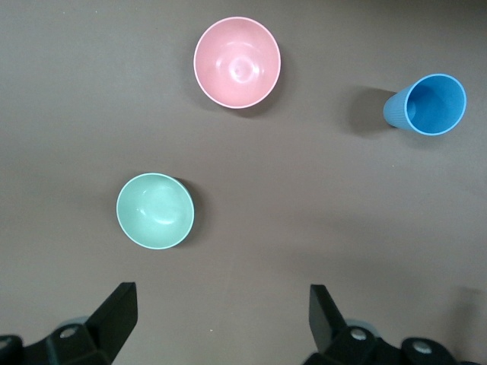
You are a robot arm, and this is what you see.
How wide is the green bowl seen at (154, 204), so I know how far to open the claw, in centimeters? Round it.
13 cm

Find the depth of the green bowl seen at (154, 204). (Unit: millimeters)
551 mm

